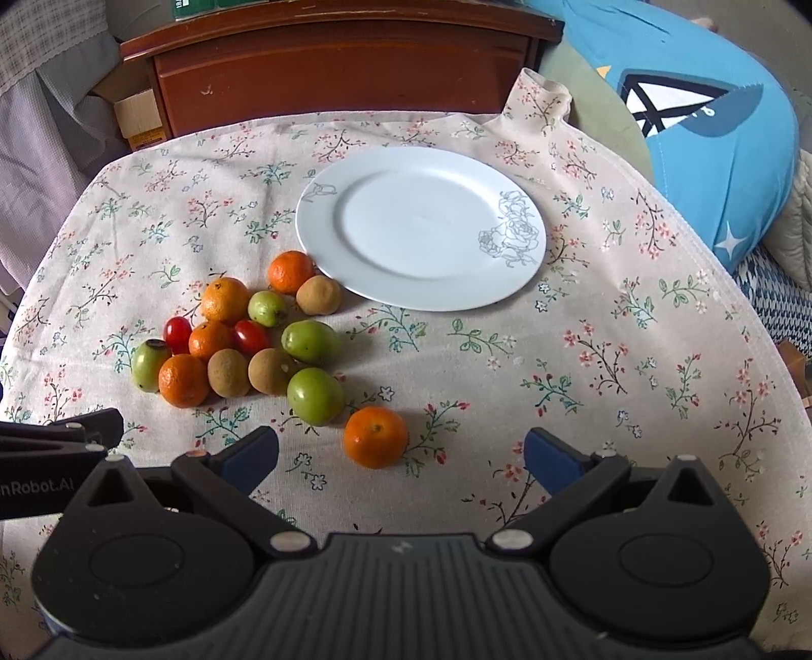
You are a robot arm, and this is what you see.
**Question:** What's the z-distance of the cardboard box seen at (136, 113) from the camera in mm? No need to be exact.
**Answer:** 400

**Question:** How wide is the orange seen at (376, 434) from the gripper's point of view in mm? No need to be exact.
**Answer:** 32

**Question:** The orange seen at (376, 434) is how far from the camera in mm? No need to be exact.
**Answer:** 182

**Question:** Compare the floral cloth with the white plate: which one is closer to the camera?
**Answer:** floral cloth

